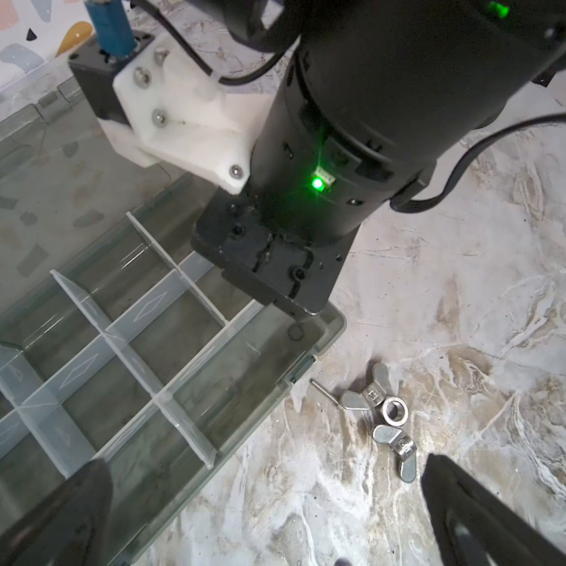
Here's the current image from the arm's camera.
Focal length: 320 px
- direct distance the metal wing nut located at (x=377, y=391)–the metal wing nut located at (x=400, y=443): 0.05 meters
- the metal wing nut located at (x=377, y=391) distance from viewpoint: 0.28 meters
